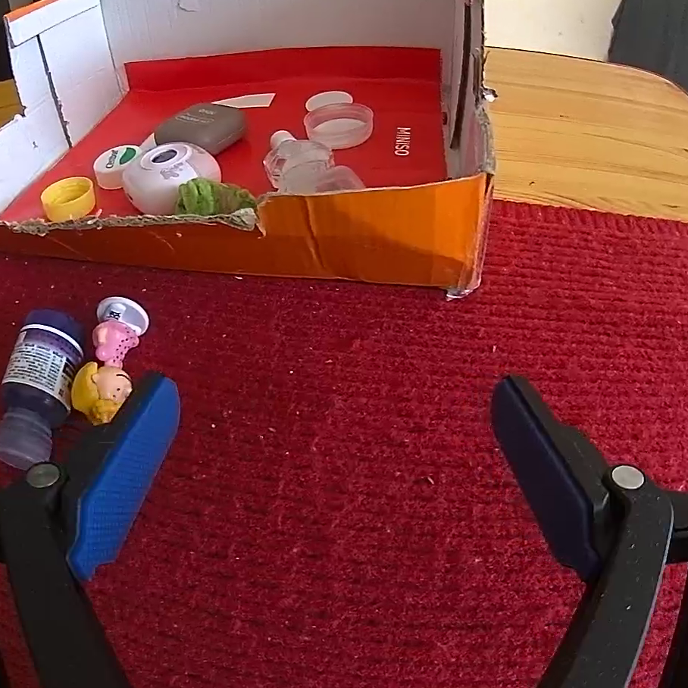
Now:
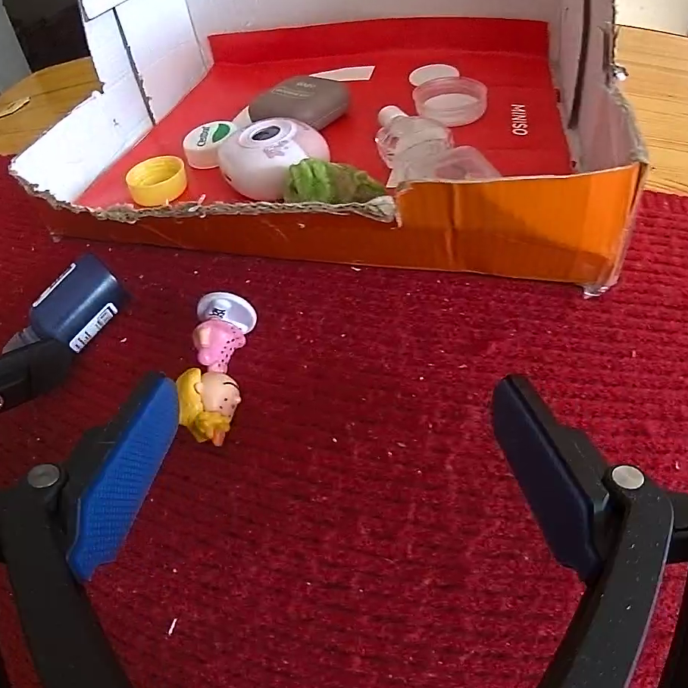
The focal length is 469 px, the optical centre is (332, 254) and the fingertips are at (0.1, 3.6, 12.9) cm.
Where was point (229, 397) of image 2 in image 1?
[122, 387]
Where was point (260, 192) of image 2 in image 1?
[155, 209]
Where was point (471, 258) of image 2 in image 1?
[336, 264]
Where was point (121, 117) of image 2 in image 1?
[40, 140]
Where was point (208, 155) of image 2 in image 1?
[115, 177]
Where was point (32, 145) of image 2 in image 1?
out of view
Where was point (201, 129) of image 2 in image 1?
[110, 152]
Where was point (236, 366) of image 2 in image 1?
[130, 364]
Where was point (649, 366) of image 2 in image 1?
[510, 359]
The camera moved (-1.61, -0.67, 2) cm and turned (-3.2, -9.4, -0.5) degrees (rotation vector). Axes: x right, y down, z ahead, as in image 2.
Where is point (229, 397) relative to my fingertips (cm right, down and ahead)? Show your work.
Same point in image 1: (122, 387)
Lens distortion: too large to triangulate
Estimated depth ≈ 13.2 cm
Right of the camera ≈ -3.0 cm
Down from the camera ≈ 4.2 cm
From the fingertips = (right, down, depth) - fingertips = (-3.0, 4.2, 13.2) - (0.1, 3.6, 12.9) = (-3.1, 0.6, 0.3) cm
If I closed now, would that point be between the fingertips? maybe
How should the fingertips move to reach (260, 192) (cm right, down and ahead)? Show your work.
Same point in image 1: (155, 209)
Lens distortion: too large to triangulate
Estimated depth ≈ 19.5 cm
Right of the camera = (x - centre x) * depth / focal length = (260 - 332) * 19.5 / 469 = -3.0 cm
Down from the camera = (y - centre y) * depth / focal length = (192 - 254) * 19.5 / 469 = -2.6 cm
From the fingertips = (right, down, depth) - fingertips = (-3.0, -2.6, 19.5) - (0.1, 3.6, 12.9) = (-3.1, -6.2, 6.6) cm
If I closed now, would that point be between the fingertips? no
